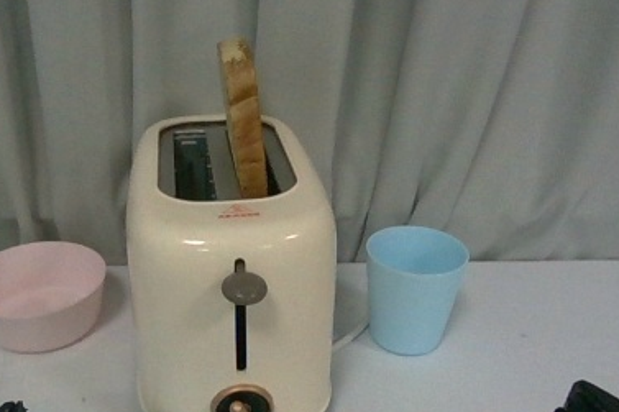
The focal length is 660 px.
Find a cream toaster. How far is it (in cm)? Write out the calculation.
Position in the image: (230, 271)
Endpoints: (130, 277), (334, 277)
Apparent span = 334 - 130 = 204 px
Physical span ~ 12.2 cm
Distance = focal length * physical span / apparent span = 660 * 12.2 / 204 = 39.5 cm
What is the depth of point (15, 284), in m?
0.586
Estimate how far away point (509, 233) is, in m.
0.611
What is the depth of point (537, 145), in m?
0.555
